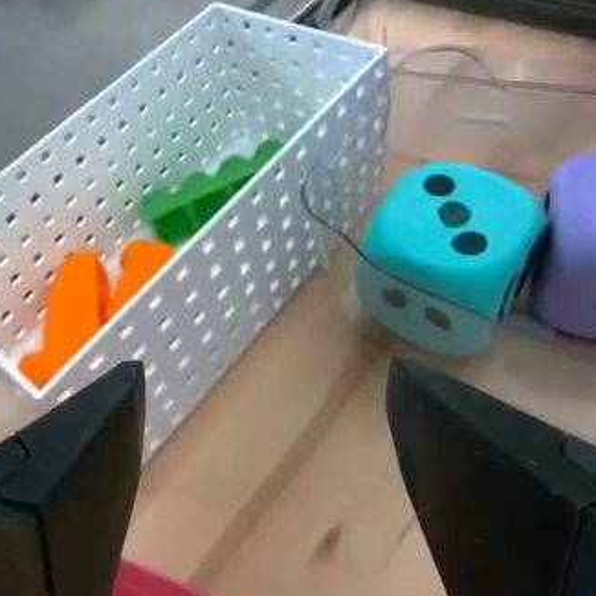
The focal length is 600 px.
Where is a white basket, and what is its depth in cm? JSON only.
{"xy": [253, 79], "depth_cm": 45.5}
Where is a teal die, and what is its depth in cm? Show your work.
Location: (457, 224)
Opposite edges: (413, 341), (478, 169)
Size in the image = √((478 − 413)² + (341 − 169)²) = 184 px
True size ≈ 10.4 cm
Depth = focal length × true size ÷ size in the image = 600 × 10.4 ÷ 184 = 33.9 cm
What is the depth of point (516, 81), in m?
0.495
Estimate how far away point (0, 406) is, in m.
0.398
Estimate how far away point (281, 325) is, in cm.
39.6
